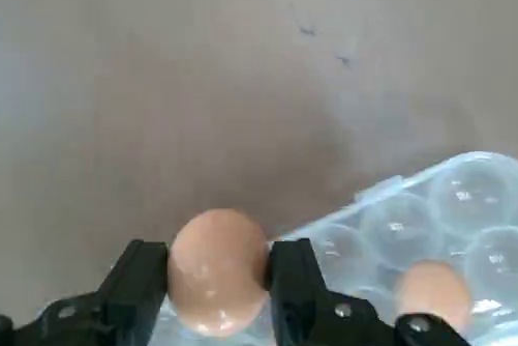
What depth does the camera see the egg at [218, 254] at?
The egg at [218, 254] sits about 12.4 cm away.

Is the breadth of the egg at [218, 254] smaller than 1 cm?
no

